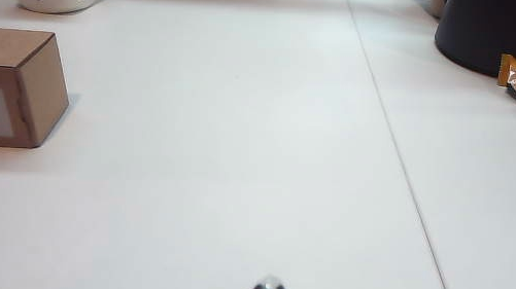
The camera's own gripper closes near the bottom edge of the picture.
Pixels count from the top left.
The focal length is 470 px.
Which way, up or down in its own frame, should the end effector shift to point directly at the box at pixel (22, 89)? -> down
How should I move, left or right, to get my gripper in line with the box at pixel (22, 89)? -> left
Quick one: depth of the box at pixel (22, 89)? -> 12.7 inches
